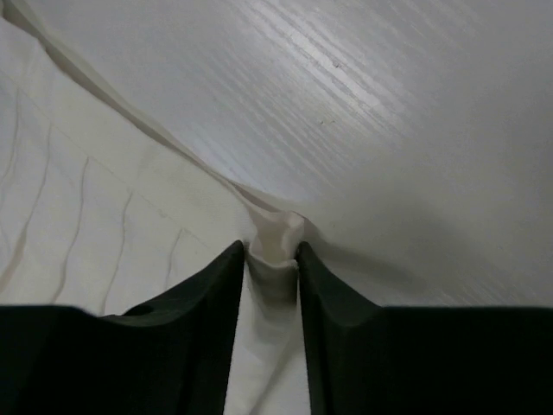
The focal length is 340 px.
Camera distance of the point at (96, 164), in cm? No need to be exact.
roughly 19 centimetres

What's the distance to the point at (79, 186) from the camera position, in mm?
roughly 200 millimetres

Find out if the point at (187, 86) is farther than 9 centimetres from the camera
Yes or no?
yes

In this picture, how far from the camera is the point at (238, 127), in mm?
roughly 152 millimetres

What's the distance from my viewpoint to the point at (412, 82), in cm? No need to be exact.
roughly 12 centimetres

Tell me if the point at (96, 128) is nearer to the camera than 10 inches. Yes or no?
yes

